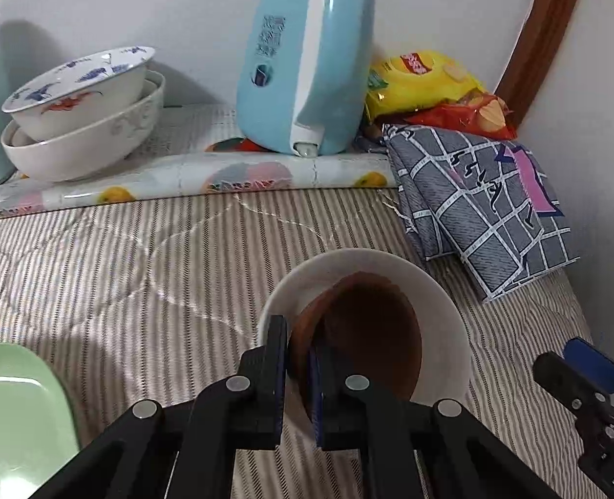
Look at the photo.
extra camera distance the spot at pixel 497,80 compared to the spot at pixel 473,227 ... 21 cm.
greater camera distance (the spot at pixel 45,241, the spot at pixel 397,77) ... The spot at pixel 397,77.
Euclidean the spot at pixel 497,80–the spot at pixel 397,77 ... 30 cm.
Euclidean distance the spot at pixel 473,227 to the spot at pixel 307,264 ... 15 cm.
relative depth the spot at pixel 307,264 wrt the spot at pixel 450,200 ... -7 cm.
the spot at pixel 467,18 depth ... 33 cm.
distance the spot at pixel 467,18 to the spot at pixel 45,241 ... 64 cm.
